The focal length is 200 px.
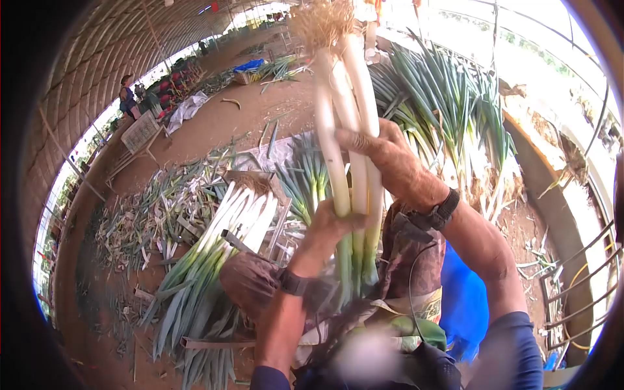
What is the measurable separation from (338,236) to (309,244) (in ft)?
0.152

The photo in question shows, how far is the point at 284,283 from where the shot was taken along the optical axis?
1.014 feet

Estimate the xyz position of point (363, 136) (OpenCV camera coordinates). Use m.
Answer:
(0.045, -0.075, 0.233)

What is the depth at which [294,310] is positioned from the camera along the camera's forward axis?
1.008 feet

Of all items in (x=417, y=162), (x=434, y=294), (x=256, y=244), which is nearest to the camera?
(x=417, y=162)

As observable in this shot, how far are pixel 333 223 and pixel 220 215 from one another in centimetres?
65.9

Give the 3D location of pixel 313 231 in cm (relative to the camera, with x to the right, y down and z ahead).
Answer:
(-2.1, 5.4, 32.0)

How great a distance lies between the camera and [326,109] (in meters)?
0.236

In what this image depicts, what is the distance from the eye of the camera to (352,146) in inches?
9.25

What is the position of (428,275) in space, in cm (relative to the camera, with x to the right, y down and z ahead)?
(24.2, 18.0, 40.0)

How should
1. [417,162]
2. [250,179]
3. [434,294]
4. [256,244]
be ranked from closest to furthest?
[417,162] < [434,294] < [256,244] < [250,179]

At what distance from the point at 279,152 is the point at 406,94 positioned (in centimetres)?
99.8

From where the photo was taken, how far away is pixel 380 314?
43.0 centimetres

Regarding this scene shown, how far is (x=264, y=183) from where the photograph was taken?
2.797 ft

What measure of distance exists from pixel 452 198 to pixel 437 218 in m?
0.034

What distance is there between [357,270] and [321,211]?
0.550 ft

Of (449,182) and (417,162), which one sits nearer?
(417,162)

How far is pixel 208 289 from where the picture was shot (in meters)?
0.496

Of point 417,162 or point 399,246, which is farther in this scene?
point 399,246

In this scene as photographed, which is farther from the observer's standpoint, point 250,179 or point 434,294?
point 250,179

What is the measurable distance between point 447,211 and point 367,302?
35.6 centimetres

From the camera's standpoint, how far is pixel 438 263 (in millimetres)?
403

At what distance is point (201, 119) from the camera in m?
2.211
